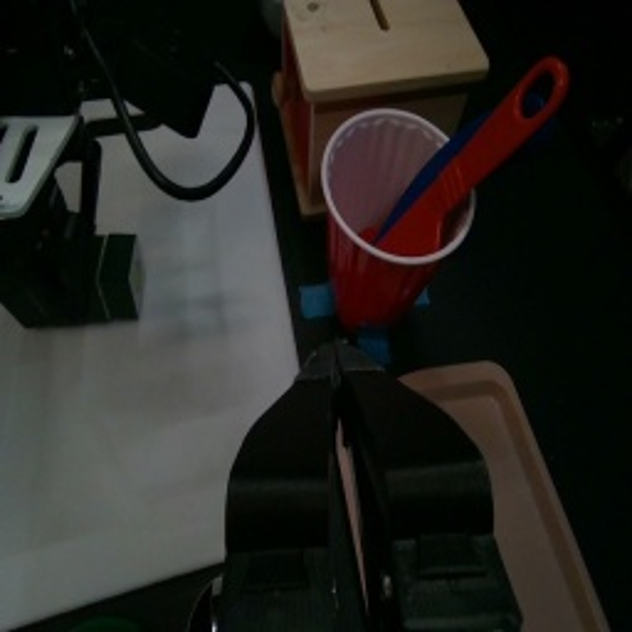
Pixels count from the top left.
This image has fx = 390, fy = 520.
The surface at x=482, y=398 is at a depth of 296 mm.
